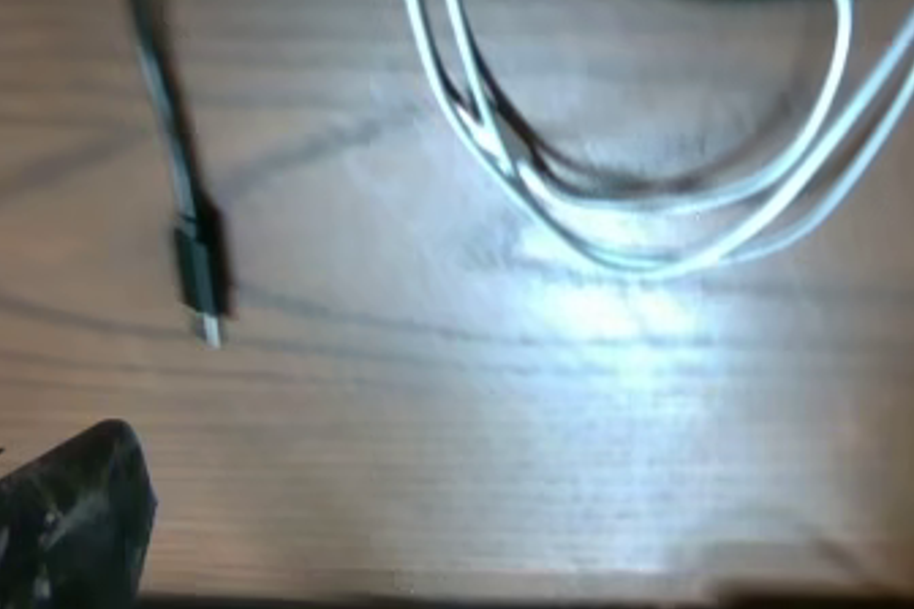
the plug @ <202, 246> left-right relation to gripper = left
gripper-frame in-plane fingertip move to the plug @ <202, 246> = 4.0 inches left, 2.2 inches down
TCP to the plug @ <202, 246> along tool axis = 6.4 inches
